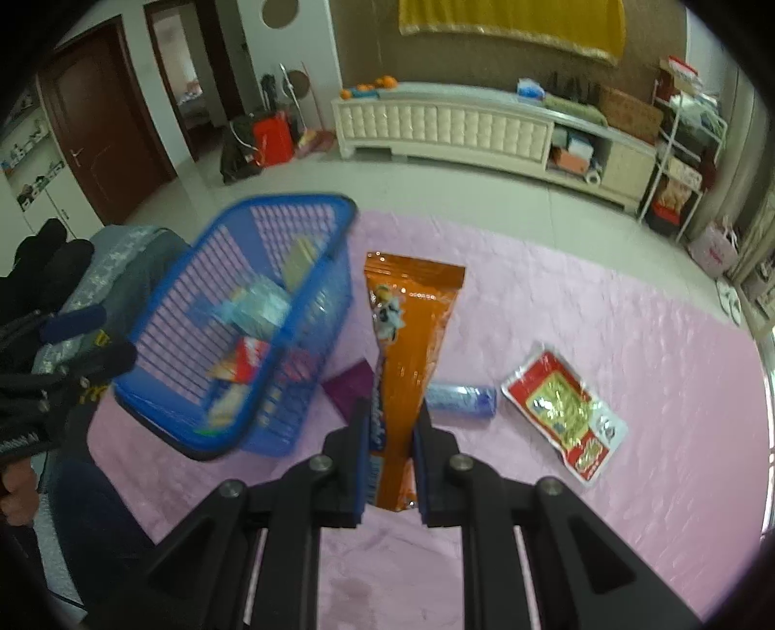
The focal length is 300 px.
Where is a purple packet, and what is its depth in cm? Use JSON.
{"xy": [351, 388], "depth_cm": 29.3}
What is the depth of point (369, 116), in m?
1.252
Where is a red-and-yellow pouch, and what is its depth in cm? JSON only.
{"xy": [564, 412], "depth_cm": 25.5}
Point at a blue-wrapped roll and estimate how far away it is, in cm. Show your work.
Location: (462, 400)
Endpoints: (459, 417), (462, 385)
Apparent span = √((462 - 459)² + (417 - 385)²) = 32 px
True span ≈ 3.0 cm
Depth = focal length · true span / apparent span = 300 · 3.0 / 32 = 28.1 cm
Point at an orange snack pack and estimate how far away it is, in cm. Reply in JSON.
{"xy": [411, 339], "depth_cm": 10.3}
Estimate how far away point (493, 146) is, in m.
1.184
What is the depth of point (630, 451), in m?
0.221
